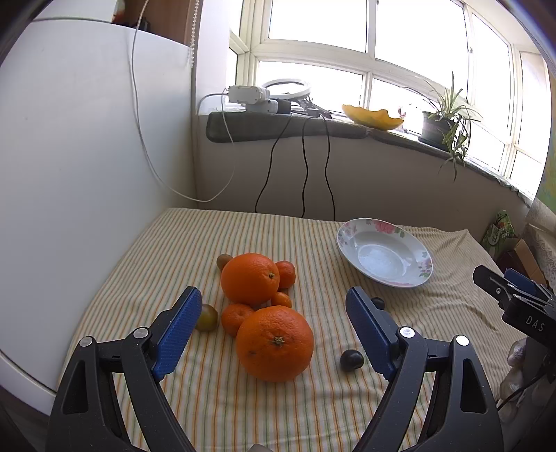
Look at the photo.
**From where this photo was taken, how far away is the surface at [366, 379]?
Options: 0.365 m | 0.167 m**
0.167 m

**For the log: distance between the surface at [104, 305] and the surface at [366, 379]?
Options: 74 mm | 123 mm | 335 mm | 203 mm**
335 mm

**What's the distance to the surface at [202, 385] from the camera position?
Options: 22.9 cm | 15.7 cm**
15.7 cm

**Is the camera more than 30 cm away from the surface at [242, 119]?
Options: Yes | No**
Yes

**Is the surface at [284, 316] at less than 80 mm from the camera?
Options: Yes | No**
No

